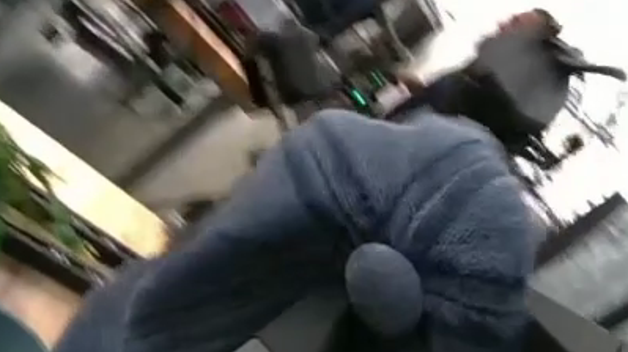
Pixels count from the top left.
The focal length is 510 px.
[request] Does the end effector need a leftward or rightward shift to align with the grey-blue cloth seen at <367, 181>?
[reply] left
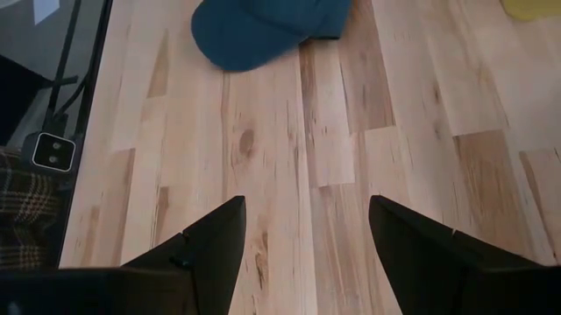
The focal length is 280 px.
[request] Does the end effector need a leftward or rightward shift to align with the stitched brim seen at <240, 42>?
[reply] left
